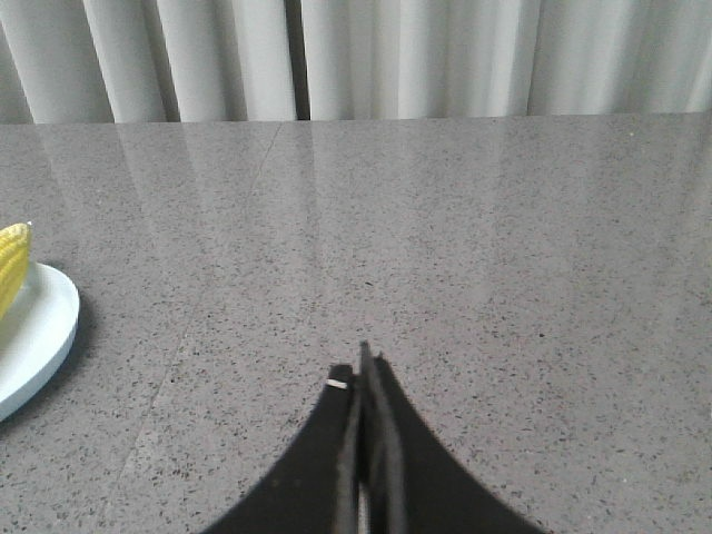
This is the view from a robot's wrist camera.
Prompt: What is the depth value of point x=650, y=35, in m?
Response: 0.663

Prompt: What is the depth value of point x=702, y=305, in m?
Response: 0.373

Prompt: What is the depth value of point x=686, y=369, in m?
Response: 0.324

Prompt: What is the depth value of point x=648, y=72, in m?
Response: 0.687

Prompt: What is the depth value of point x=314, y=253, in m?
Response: 0.444

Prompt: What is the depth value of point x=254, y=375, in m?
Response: 0.333

